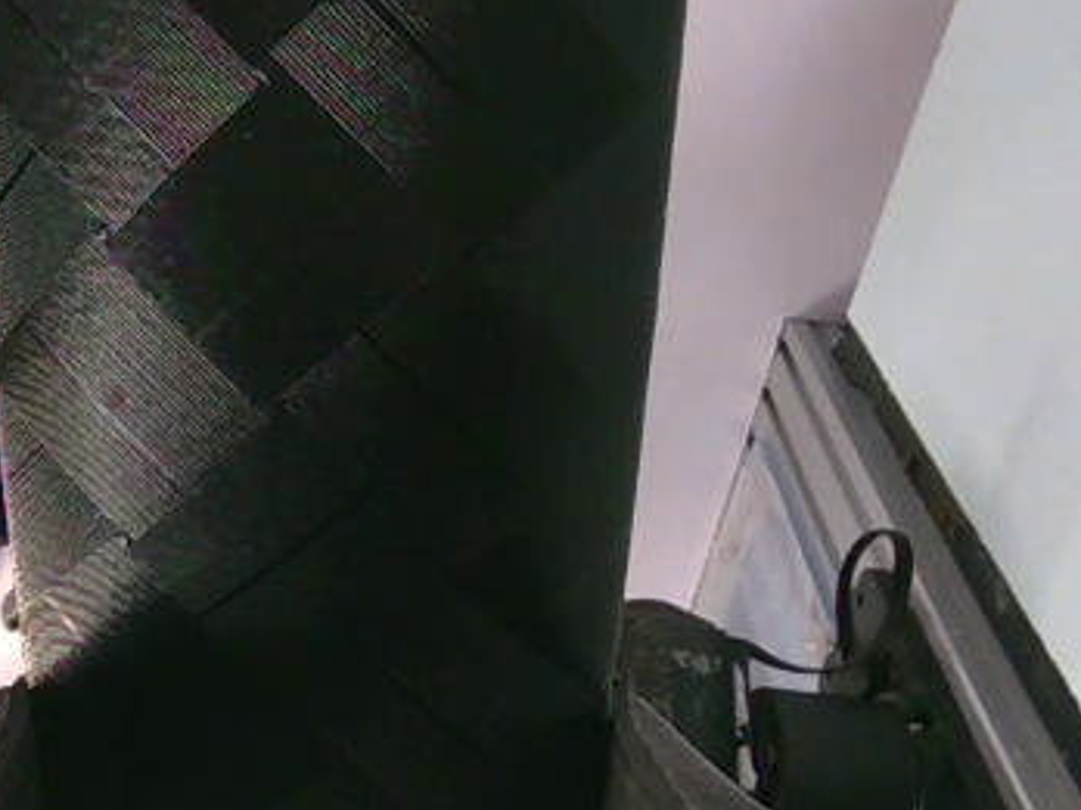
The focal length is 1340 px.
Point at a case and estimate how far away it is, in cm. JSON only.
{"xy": [321, 287], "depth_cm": 10.4}
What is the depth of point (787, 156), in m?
0.672
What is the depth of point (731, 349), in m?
0.737
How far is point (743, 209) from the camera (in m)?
0.690
